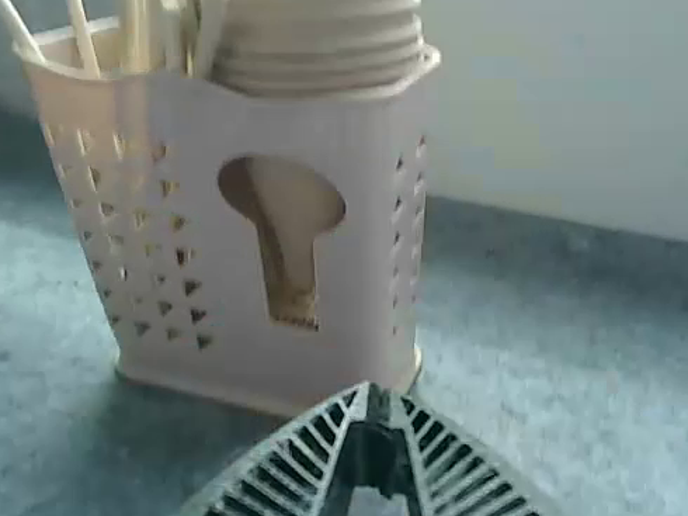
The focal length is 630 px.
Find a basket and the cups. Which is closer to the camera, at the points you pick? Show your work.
Basket: pixel (264, 225), depth ≈ 23.6 cm
Cups: pixel (318, 23), depth ≈ 18.7 cm
Compare the depths: 18.7 < 23.6
Closer: cups
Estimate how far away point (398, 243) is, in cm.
24.5
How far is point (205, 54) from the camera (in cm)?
19.7
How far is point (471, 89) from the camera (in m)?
0.446
